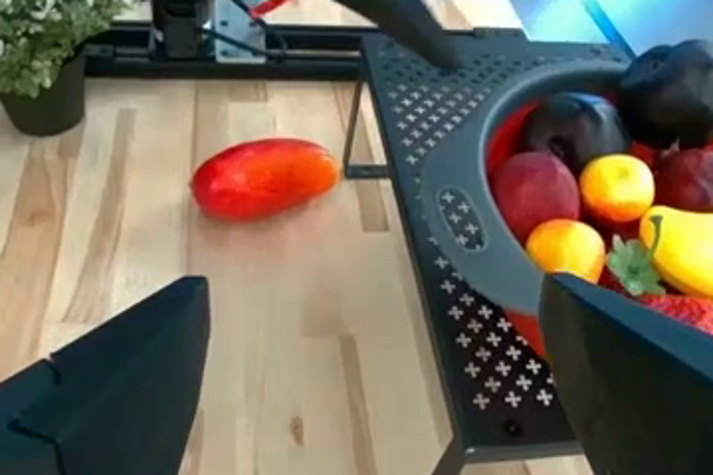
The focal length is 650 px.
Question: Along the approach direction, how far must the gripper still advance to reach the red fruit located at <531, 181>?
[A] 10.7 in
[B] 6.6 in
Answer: B

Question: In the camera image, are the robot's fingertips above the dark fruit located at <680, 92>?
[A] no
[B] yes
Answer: A

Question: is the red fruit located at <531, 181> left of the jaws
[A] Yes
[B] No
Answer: B

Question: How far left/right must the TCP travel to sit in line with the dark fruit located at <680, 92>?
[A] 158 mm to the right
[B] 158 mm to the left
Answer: A

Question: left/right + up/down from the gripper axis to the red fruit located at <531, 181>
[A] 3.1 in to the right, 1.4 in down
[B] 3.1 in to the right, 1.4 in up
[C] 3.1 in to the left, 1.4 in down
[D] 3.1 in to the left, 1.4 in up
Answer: A

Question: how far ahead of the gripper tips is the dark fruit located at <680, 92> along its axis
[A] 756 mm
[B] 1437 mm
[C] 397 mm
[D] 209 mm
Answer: D

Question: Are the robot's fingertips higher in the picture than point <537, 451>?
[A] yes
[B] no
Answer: A

